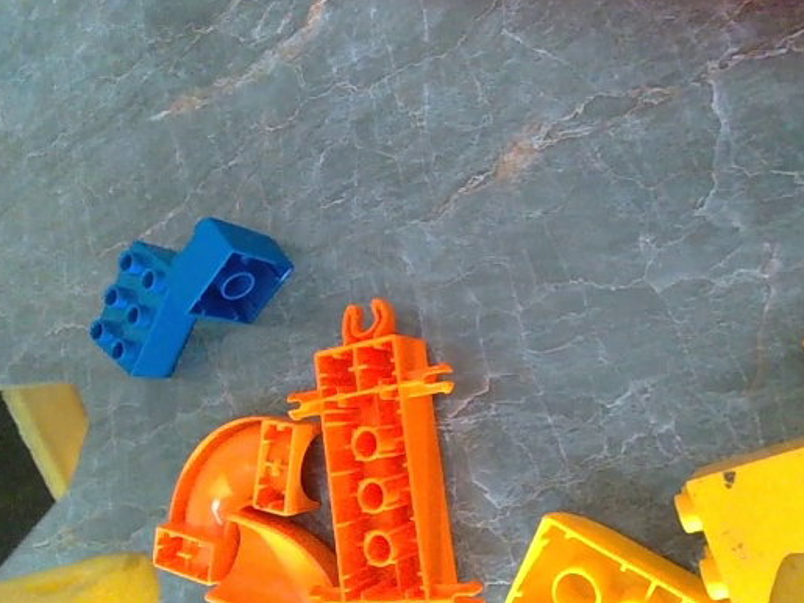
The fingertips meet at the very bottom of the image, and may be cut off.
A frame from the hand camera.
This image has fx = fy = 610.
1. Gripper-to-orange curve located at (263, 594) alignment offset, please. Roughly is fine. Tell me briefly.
About 7 centimetres left and 10 centimetres down.
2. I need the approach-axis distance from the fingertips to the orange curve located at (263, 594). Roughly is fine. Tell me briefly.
Estimated 9 centimetres.
